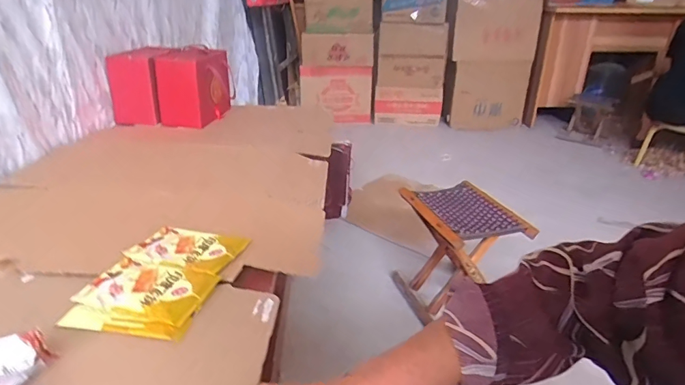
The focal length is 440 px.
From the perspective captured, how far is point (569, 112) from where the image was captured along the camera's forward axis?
2.54 m

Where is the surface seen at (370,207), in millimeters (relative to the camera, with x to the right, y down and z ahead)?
(127, 71, 2018)

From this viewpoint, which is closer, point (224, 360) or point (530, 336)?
point (530, 336)

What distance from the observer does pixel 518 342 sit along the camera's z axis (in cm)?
34.5

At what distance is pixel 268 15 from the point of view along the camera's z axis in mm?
2573

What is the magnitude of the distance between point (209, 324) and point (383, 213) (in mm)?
1523

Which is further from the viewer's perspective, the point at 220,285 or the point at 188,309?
the point at 220,285

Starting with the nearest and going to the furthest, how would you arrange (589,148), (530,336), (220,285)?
(530,336) < (220,285) < (589,148)

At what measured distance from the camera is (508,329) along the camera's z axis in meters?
0.35

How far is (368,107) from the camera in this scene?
2830mm

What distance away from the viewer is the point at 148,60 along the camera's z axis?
3.955 ft

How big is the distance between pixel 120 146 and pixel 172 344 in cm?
76.8

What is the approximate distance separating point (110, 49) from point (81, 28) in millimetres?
132

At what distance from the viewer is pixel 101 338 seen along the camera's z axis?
0.49 meters

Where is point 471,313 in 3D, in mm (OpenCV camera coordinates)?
(105, 98, 354)

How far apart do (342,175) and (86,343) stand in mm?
1161

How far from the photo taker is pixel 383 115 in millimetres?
2845

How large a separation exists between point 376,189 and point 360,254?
1.742 ft

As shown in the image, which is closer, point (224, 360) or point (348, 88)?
point (224, 360)

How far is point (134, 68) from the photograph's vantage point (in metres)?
1.22

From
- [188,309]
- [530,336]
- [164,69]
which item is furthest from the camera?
[164,69]

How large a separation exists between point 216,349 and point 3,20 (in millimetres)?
849

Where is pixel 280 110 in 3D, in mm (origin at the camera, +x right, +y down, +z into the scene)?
(-220, -290, 1560)
